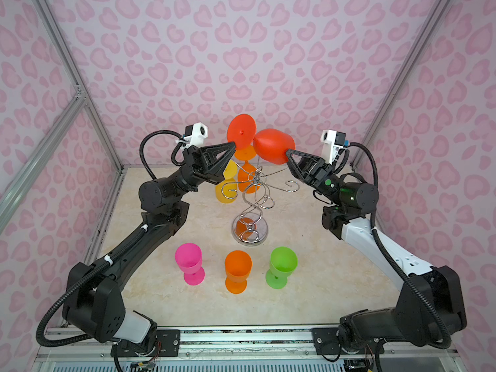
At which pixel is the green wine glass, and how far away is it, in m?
(284, 262), 0.807 m
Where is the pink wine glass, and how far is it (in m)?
(188, 256), 0.792 m
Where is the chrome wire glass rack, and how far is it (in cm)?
(250, 228), 98.4 cm
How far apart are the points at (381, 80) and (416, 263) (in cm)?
76.5
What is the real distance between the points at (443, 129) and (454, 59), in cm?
20.4
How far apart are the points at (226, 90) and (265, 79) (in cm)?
15.1
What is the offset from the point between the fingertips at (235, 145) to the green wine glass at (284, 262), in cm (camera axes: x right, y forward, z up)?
17.2, 28.2, -33.5
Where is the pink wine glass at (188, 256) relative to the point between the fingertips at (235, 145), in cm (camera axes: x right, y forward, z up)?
-13.8, 26.8, -31.3
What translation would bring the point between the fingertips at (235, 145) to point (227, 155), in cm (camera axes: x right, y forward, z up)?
-1.5, -0.4, -2.2
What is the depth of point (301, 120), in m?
1.078
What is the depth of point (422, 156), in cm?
86.3
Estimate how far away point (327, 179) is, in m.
0.590
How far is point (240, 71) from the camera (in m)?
0.921
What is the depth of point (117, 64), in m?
0.888
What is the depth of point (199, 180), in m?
0.549
